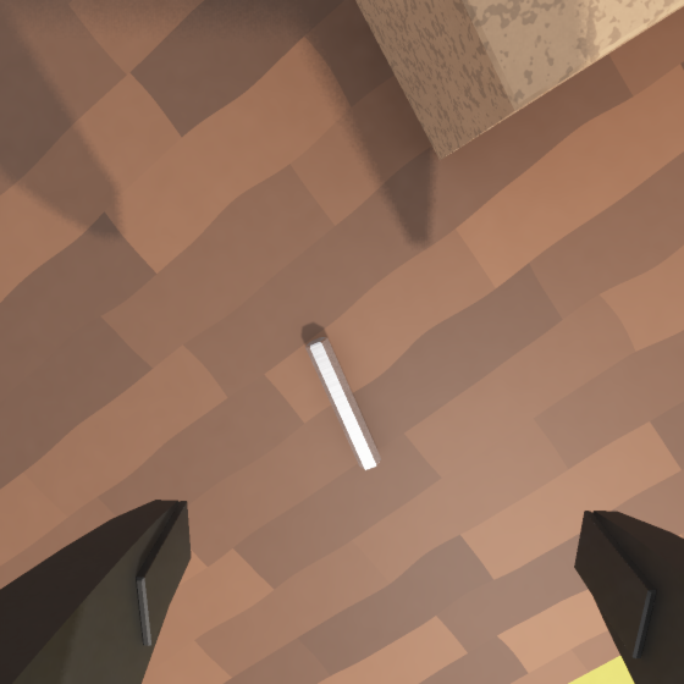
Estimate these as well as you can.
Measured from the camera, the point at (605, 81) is 157 mm away.
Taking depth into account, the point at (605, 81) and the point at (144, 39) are 155 mm apart.
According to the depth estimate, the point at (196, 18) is 154 mm from the camera.
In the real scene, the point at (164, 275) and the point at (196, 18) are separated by 86 mm, point to point.
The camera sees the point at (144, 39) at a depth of 156 mm.
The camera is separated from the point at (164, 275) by 175 mm.
